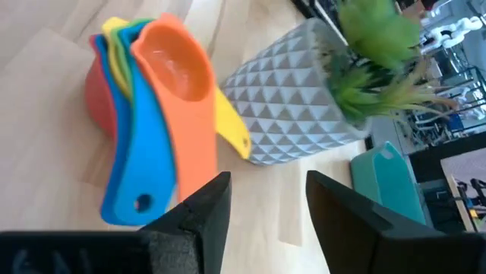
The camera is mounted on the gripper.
1. Calling sorted(objects, key=lambda o: o.y) on pixel coordinates with y pointing down, which is last, the red cup near (96,96) or the light blue handle near (137,164)?
The light blue handle
2. Suppose the photo is turned upside down. Does the red cup near (96,96) end up nearer the top than the light blue handle near (137,164)?
No
3. Which border of the frame, right or left, lies furthest from the red cup near (96,96)?
Right
4. Would taping a card over the left half of the image leave the light blue handle near (137,164) mostly uncovered?
No
